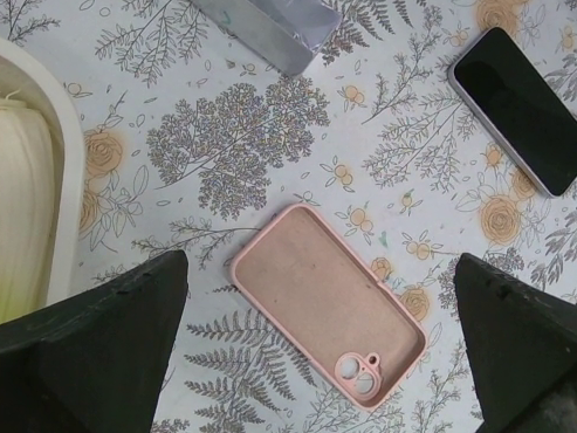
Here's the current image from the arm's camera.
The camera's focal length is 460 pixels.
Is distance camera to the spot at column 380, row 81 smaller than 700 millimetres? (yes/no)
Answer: Yes.
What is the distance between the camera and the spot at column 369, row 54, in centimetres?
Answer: Looks like 34.6 centimetres.
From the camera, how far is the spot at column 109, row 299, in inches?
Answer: Depth: 4.0 inches.
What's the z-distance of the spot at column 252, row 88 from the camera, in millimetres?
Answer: Estimated at 325 millimetres.
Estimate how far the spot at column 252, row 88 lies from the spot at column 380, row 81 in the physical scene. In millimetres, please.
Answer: Straight line: 101 millimetres.
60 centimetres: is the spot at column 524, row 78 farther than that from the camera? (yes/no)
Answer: No.
